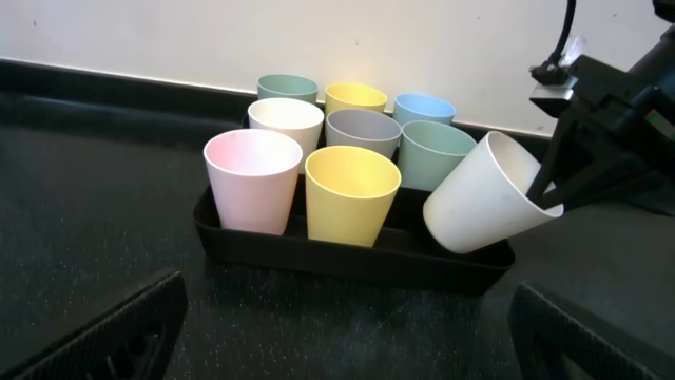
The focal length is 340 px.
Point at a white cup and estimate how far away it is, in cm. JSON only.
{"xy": [488, 194], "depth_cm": 24.7}
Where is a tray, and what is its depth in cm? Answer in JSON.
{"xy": [348, 258], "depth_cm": 27.7}
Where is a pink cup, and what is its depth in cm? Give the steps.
Pixel: (253, 179)
Opposite edges: (208, 175), (296, 185)
Span in the image = √((296 - 208)² + (185 - 175)²) = 89 px
True span ≈ 7.0 cm
Depth = focal length × true span / span in the image = 340 × 7.0 / 89 = 26.7 cm
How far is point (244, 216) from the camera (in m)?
0.281
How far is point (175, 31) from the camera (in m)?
0.475
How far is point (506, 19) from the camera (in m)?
0.433
